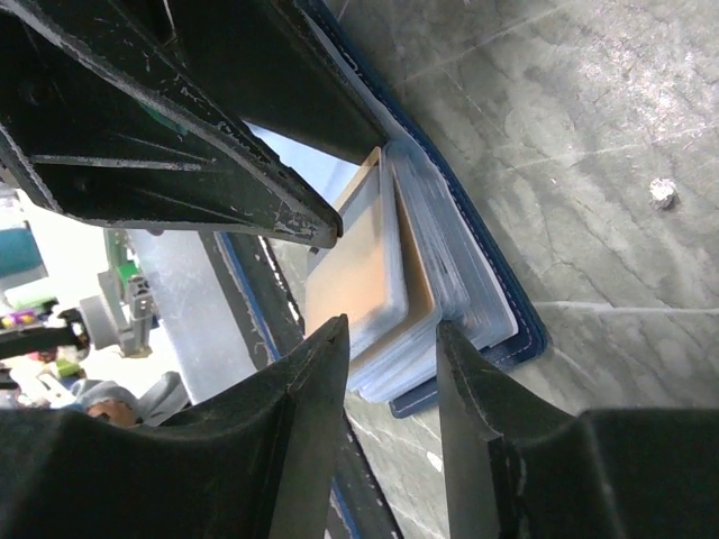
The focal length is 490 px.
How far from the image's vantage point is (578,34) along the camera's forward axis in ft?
0.36

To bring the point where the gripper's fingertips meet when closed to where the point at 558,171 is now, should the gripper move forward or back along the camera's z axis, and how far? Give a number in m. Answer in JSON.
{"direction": "back", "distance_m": 0.025}

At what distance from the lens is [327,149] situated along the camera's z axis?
17.0cm

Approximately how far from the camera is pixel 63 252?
2.28m

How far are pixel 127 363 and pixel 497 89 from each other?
1280 millimetres

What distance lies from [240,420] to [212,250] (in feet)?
1.15

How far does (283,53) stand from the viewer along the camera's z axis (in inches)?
5.94

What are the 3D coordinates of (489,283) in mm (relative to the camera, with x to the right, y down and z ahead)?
(39, 4, 144)

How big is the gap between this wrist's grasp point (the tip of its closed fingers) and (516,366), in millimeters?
44

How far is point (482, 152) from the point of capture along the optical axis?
14.3 cm

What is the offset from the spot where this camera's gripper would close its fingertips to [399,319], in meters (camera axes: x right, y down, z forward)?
(0.003, -0.002, 0.002)

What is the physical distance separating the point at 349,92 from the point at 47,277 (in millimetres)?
2932

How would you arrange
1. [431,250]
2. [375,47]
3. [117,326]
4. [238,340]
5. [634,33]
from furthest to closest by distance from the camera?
[117,326] > [238,340] > [375,47] > [431,250] > [634,33]

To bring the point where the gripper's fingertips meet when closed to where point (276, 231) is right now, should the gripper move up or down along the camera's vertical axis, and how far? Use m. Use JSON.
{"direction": "up", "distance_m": 0.029}

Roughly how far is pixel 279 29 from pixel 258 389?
10.8 cm

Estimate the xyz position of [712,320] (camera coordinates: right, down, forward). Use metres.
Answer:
(0.079, 0.011, 0.101)

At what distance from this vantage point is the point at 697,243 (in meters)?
0.10

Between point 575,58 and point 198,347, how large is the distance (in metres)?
0.55

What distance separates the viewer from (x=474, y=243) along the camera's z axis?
14.8cm

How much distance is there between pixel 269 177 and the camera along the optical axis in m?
0.13

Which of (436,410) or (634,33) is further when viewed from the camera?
(436,410)

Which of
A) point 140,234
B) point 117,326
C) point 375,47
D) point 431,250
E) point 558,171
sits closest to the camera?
point 558,171

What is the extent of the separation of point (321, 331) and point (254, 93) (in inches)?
3.40

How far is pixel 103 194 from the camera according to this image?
0.499ft

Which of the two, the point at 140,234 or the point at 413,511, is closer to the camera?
the point at 413,511

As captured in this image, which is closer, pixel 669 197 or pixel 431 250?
pixel 669 197

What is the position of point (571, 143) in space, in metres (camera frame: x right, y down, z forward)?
(0.053, -0.032, 0.118)
